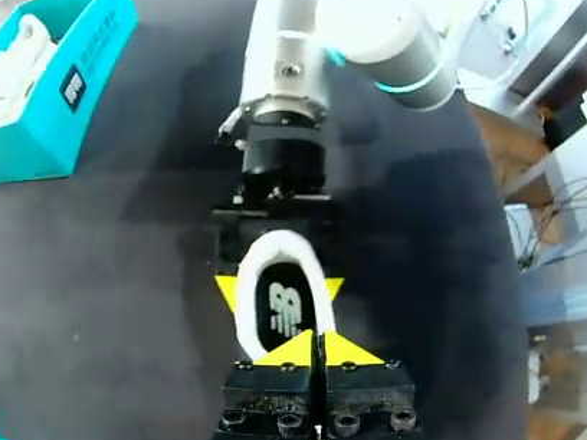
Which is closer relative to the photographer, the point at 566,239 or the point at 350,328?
the point at 350,328

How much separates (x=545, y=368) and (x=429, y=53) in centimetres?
130.9

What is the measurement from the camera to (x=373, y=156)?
39.9cm

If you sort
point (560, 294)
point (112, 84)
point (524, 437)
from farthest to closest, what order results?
point (560, 294), point (112, 84), point (524, 437)

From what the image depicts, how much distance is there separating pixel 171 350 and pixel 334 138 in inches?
13.16

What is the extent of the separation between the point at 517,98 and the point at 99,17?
220.6 cm

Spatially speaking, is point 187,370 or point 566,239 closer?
point 187,370

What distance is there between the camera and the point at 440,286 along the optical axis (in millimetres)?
343

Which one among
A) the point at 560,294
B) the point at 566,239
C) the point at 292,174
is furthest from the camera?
the point at 566,239

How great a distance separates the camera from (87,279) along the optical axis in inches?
12.06

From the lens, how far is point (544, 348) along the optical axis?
561 millimetres

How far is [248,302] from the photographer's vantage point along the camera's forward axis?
23.8 cm

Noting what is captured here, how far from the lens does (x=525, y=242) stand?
2.785ft

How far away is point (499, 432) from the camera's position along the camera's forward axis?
27.2 centimetres

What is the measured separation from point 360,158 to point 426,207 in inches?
4.38

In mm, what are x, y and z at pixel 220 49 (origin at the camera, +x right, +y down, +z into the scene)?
(-129, -286, 449)

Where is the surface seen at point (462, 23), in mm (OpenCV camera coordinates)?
(192, -232, 261)

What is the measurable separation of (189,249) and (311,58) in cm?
24.5

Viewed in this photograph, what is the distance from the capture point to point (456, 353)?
314 millimetres

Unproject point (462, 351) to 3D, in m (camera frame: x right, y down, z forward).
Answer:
(0.209, 0.168, 0.315)

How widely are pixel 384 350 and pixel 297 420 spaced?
0.28m

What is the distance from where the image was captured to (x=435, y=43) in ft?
0.84
